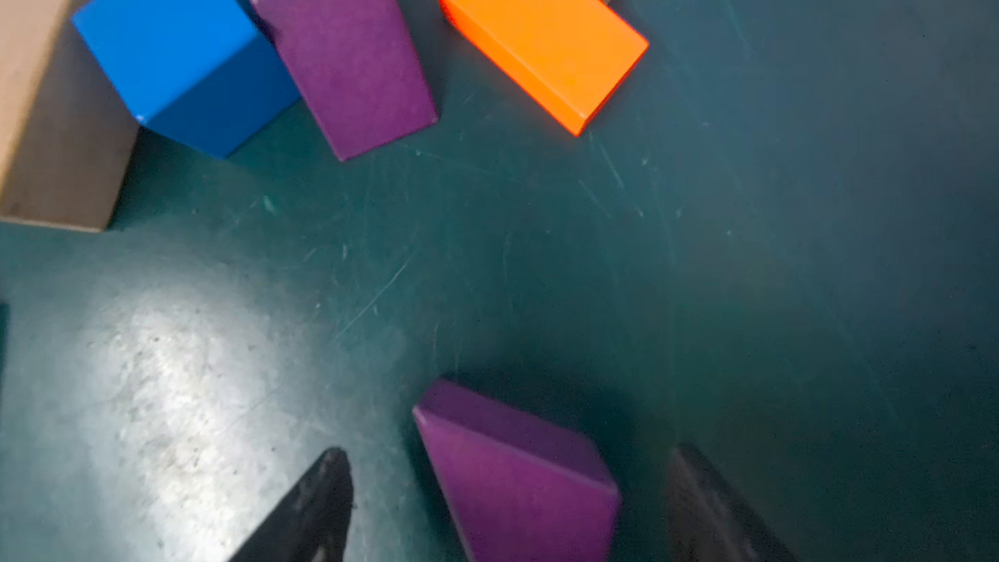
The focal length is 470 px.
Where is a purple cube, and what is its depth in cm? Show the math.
Location: (327, 7)
Edge pixels: (289, 72), (405, 23)
Span in the image = sqrt((405 - 289)^2 + (72 - 23)^2) = 126 px
Real span ≈ 2.9 cm
Depth = focal length * real span / span in the image = 470 * 2.9 / 126 = 10.8 cm
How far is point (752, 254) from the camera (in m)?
0.121
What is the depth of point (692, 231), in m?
0.123
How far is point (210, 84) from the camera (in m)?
0.102
